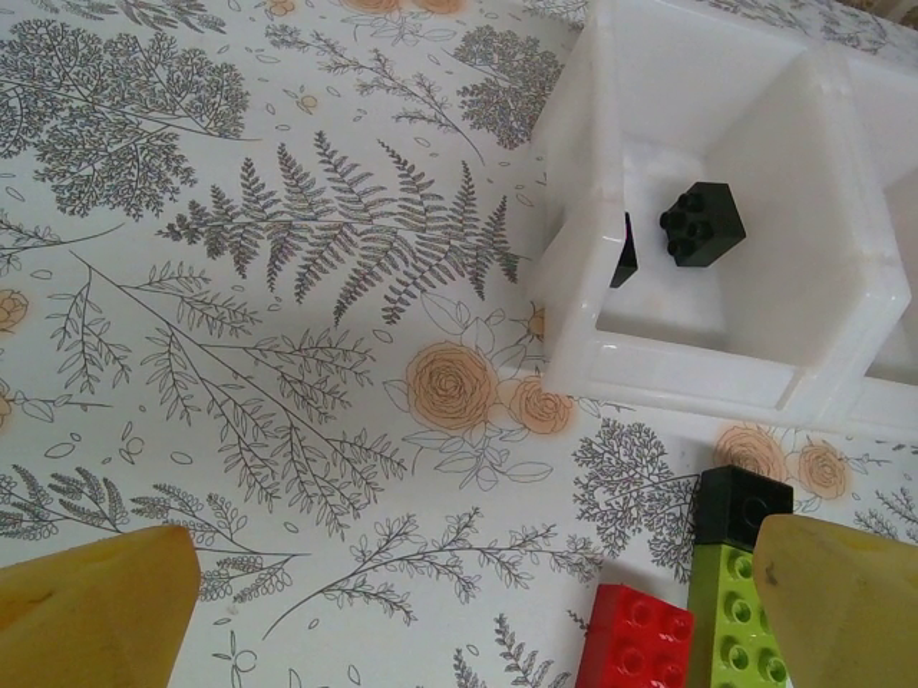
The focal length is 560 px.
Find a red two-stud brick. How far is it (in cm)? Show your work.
Location: (639, 637)
Opposite edges: (586, 634), (688, 650)
Span in the image = √((688 − 586)² + (650 − 634)²) = 103 px
Actual span ≈ 3.7 cm
Depth = focal length × actual span ÷ span in the image = 560 × 3.7 ÷ 103 = 20.1 cm
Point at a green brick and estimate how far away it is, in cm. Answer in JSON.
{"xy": [735, 648], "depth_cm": 20.7}
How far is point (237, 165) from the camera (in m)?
0.254
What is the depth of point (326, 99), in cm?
28.0
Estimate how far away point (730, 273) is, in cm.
28.9
